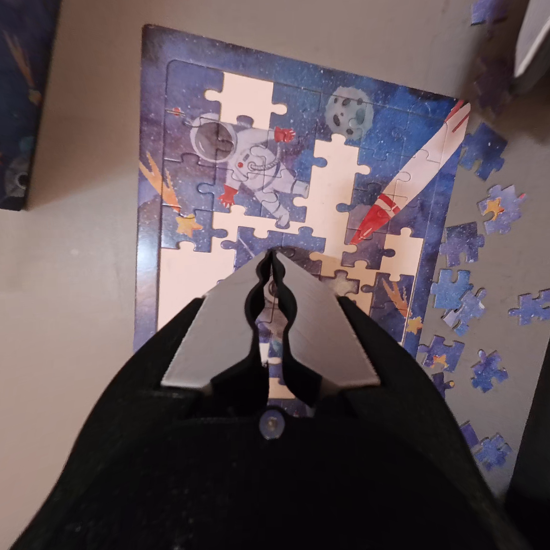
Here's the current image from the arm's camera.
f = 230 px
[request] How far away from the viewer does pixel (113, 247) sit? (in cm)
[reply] 14.7 centimeters
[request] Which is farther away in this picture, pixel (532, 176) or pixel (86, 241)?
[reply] Pixel (532, 176)
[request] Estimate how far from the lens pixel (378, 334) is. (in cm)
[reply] 7.9 centimeters
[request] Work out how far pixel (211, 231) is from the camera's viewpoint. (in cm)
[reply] 15.3 centimeters
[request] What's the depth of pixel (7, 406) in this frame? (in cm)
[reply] 15.2 centimeters
